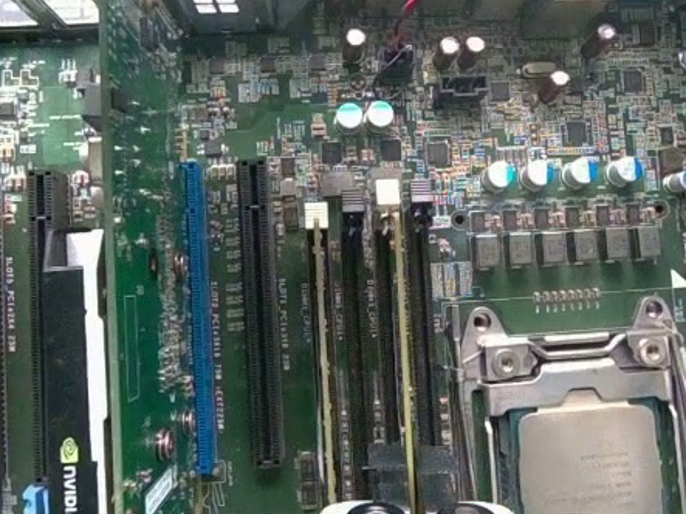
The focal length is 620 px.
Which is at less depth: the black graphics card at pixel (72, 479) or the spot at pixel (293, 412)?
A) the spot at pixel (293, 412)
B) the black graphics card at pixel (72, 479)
B) the black graphics card at pixel (72, 479)
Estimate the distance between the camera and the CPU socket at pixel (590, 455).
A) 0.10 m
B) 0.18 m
B) 0.18 m
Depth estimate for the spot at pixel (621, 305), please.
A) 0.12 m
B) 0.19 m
B) 0.19 m
